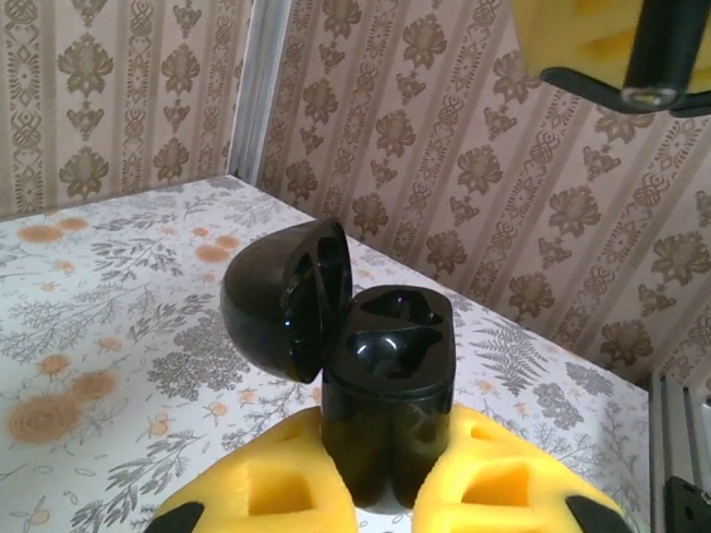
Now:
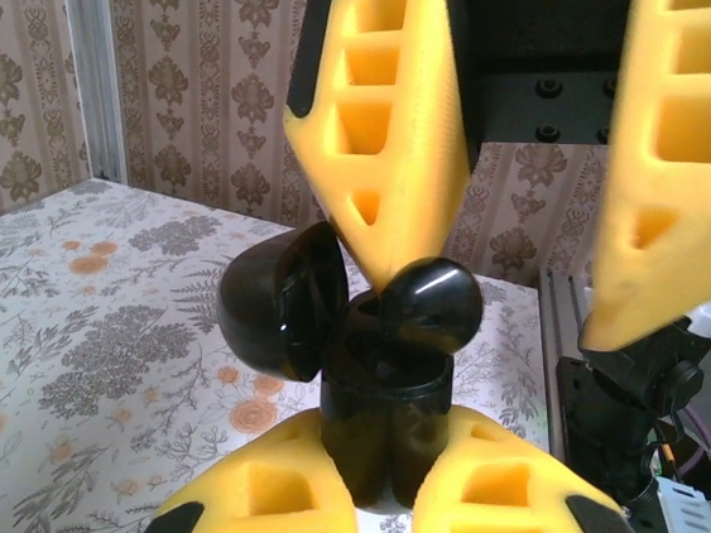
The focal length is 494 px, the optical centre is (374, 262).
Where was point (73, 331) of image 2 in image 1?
[189, 313]
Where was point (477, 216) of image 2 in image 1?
[596, 298]
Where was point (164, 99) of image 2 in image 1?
[311, 116]
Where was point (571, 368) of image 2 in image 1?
[683, 492]
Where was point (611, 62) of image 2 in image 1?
out of view
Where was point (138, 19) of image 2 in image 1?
[308, 41]
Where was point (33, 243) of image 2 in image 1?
[168, 222]
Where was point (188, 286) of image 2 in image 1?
hidden
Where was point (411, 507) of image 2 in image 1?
on the gripper
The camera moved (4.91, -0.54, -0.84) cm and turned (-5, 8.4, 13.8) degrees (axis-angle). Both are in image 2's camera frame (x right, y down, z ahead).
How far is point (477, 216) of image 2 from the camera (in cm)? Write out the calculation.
Same point in image 1: (596, 298)
Lens distortion: small
Corrected for the turn = (596, 298) rotated by (5, -8.4, -13.8) degrees = (512, 212)
Shift in x = 512 - 477 = 35 px
Pixels from centre = 512 - 374 = 138 px
Depth = (focal length * move right - pixels from centre * move ahead) / shift = (494 * 4.91 - 138 * (-0.84)) / 35 = (2425.54 - (-115.92)) / 35 = 2541.46 / 35 = 72.6 cm
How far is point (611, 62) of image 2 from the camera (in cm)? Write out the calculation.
Same point in image 1: out of view, so can't triangulate
Estimated depth ~ 11.4 cm
